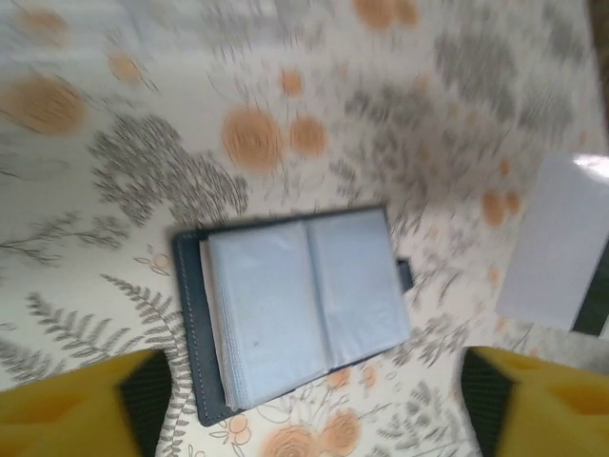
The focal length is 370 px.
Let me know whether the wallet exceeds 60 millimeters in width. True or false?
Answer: True.
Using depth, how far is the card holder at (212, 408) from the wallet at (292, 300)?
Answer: That's roughly 72 millimeters.
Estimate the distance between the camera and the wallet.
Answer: I'd say 221 millimeters.
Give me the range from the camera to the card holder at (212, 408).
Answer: The depth is 195 millimeters.
